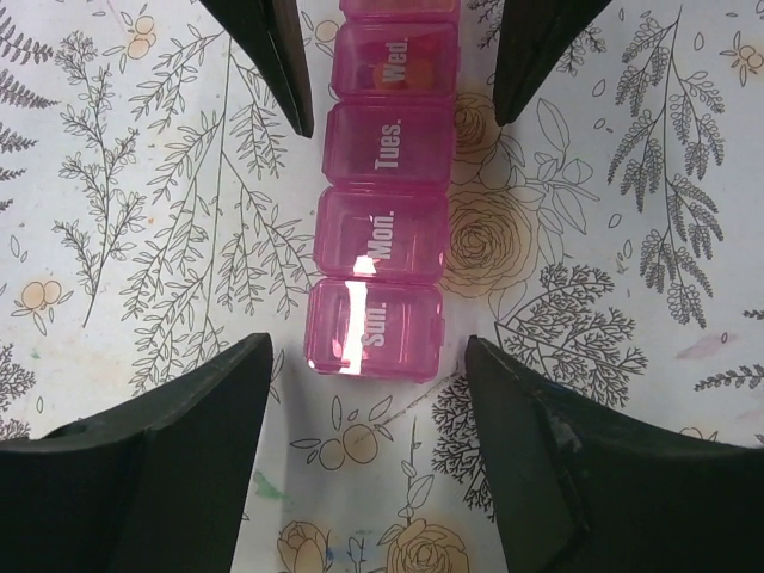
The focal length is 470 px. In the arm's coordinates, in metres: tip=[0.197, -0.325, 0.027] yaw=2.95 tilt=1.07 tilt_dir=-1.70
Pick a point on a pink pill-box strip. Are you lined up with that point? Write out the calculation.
Pink pill-box strip: at (382, 227)
Where the gripper would land, going straight down: (368, 347)
Offset right in the picture ≈ 0.005 m
Offset up in the picture ≈ 0.035 m
Picture right, in the arm's axes = (cos(yaw), sin(yaw)) = (cos(2.95), sin(2.95)) = (-0.982, 0.190)
Picture up, in the arm's axes = (-sin(yaw), cos(yaw)) = (-0.190, -0.982)
Move = offset right × picture right + offset up × picture up = 0.005 × (-0.982, 0.190) + 0.035 × (-0.190, -0.982) = (-0.012, -0.033) m
Goal = tip + move = (0.197, -0.325) + (-0.012, -0.033) = (0.185, -0.358) m
Distance to move = √((-0.012)² + (-0.033)²) = 0.035 m
Lined up (within 0.02 m)? 0.035 ≥ 0.02, so no
